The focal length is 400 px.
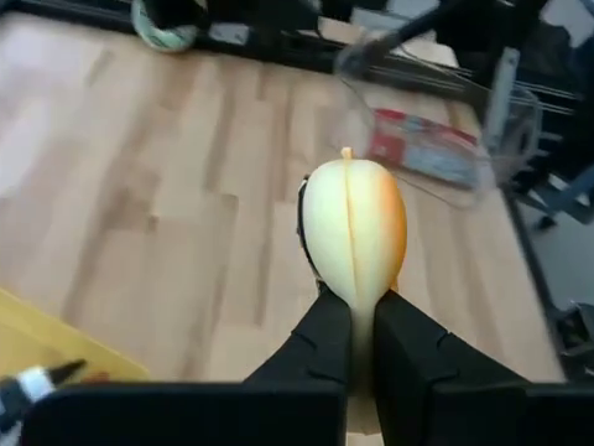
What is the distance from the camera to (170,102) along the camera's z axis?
0.546 metres

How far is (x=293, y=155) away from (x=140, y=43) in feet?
0.986

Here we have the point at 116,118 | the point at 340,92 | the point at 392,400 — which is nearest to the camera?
the point at 392,400

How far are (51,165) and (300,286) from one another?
303 mm

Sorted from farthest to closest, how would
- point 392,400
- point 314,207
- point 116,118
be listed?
1. point 116,118
2. point 314,207
3. point 392,400

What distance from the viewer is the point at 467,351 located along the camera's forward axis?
66 mm

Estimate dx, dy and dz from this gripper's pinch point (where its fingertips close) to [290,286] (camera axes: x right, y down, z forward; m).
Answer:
(-0.023, 0.045, 0.305)

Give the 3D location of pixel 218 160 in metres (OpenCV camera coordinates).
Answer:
(-0.096, -0.076, 0.499)

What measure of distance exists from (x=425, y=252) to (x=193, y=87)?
0.386 m

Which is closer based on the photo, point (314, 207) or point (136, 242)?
point (314, 207)

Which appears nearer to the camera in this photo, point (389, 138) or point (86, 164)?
point (86, 164)

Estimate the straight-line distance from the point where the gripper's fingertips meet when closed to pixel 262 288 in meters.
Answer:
0.306

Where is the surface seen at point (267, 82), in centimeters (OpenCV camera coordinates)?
(-4.3, -21.1, 60.9)

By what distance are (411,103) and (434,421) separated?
0.652m

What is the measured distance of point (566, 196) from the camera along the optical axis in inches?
46.69

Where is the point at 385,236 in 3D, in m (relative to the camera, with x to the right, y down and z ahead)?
(0.022, 0.003, 0.097)

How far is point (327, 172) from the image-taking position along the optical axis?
107 mm

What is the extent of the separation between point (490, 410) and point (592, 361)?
0.452 meters

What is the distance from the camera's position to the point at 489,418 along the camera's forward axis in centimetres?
4.2

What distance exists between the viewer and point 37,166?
448 millimetres

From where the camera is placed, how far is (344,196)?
0.101 m

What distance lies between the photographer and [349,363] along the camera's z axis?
2.91 inches

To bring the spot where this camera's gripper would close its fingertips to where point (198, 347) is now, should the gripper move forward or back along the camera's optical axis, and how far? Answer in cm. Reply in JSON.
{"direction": "forward", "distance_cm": 25.3}

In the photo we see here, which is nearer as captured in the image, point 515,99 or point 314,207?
point 314,207

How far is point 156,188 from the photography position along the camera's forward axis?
45.7cm

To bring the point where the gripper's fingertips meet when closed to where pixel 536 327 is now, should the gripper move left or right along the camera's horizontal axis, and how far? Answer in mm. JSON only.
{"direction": "right", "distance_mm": 253}

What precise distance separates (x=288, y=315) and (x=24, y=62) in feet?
1.572
